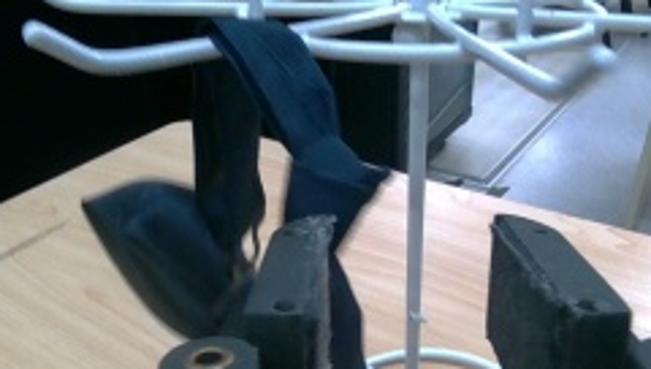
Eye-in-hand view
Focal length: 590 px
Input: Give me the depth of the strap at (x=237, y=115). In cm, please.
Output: 13.2
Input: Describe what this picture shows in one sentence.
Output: A dark navy tie hangs from a white wire rack standing on a light wooden table, with dark gripper jaws in the foreground.
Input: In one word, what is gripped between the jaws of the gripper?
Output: Nothing
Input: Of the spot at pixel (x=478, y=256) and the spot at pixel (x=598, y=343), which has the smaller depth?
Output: spot at pixel (x=598, y=343)
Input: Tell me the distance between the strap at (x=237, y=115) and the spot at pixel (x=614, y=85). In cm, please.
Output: 270.2
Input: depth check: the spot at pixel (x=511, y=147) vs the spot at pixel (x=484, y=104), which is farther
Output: spot at pixel (x=484, y=104)
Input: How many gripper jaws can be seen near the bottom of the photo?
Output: There are two gripper jaws.
